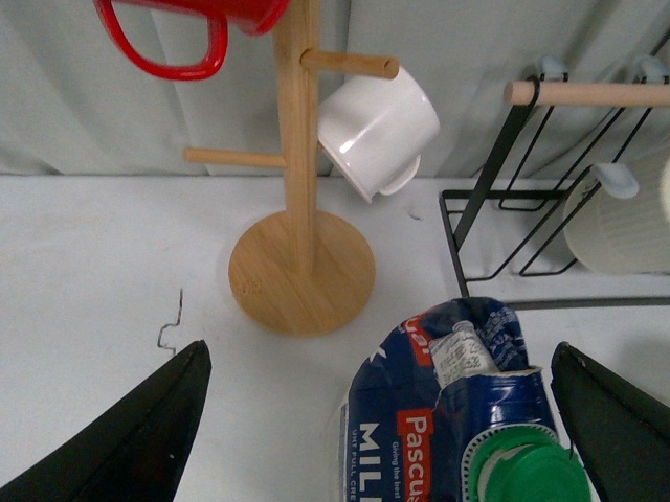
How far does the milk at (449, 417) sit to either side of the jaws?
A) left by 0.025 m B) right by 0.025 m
B) right by 0.025 m
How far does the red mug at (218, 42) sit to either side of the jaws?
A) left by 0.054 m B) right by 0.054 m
A) left by 0.054 m
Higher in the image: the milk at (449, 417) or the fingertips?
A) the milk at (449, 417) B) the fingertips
B) the fingertips
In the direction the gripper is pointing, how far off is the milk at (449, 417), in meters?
0.006 m
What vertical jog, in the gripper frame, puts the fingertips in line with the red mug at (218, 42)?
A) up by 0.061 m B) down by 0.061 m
A) up by 0.061 m
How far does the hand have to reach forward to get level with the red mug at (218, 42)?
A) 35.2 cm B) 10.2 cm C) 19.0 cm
B) 10.2 cm
